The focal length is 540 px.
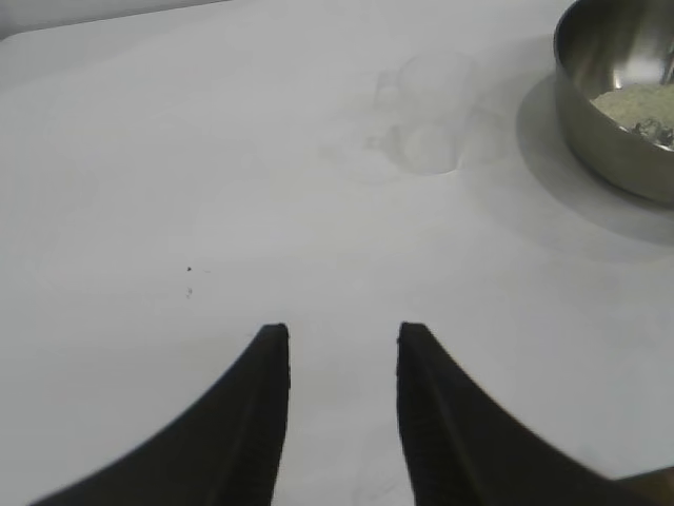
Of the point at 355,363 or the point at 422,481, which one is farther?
the point at 355,363

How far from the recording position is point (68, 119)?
1.733ft

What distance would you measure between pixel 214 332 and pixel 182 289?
0.152 ft

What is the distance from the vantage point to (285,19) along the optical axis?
0.61 meters

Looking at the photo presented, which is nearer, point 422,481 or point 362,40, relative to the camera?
point 422,481

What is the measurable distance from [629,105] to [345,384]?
35.6cm

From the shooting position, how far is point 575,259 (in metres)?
0.42

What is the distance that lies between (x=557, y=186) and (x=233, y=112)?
0.30 m

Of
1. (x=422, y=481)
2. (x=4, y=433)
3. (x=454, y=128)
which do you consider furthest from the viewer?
(x=454, y=128)

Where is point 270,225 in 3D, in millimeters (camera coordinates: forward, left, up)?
(450, 61, 12)

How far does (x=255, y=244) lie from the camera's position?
44.0cm

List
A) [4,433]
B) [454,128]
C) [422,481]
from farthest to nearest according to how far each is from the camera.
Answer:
[454,128]
[4,433]
[422,481]

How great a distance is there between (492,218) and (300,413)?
8.53 inches

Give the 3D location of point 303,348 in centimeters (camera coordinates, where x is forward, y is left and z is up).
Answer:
(38.7, 2.8, -7.8)

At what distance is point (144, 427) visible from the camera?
360 mm

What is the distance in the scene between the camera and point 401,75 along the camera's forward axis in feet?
1.80

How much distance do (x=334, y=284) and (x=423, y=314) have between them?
7.1 cm

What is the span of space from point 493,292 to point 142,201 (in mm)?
299

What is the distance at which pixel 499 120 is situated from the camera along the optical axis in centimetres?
50.9

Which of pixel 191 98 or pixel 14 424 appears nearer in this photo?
pixel 14 424

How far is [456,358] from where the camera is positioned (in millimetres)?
378

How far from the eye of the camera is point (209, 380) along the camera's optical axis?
14.86 inches

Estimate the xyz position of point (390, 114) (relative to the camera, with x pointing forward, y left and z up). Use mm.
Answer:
(519, -44, 119)
